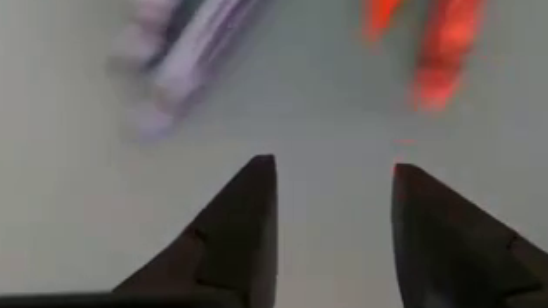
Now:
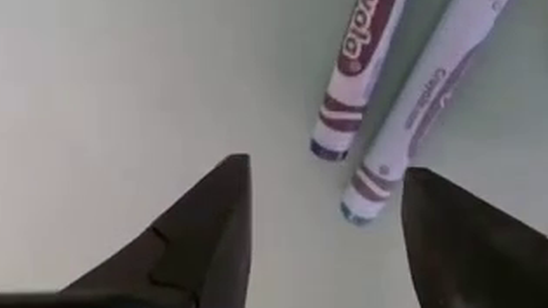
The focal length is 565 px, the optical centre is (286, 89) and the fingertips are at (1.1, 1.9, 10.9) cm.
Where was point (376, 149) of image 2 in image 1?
[175, 61]
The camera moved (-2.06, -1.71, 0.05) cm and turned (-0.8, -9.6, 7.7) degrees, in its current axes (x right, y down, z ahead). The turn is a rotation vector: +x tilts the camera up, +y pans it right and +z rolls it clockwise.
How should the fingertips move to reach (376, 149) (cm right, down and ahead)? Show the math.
In image 1: (175, 61)
Lens distortion: small
Corrected for the turn = (175, 61) rotated by (0.8, 9.6, -7.7) degrees = (268, 62)
Parallax in x = 268 − 376 = -108 px
Pixels from centre = 268 − 286 = -18 px
Depth = (focal length × move right − pixels from centre × move ahead) / parallax = (565 × (-2.06) − (-18) × 0.05) / (-108) = (-1163.9 − (-0.9)) / (-108) = -1163 / (-108) = 10.8 cm
Right of the camera = (x − centre x) × depth / focal length = (376 − 286) × 10.8 / 565 = 1.7 cm
Down from the camera = (y − centre y) × depth / focal length = (149 − 89) × 10.8 / 565 = 1.1 cm
Offset = (right, down, depth) − fingertips = (1.7, 1.1, 10.8) − (1.1, 1.9, 10.9) = (0.6, -0.8, -0.1) cm
Between the fingers? yes
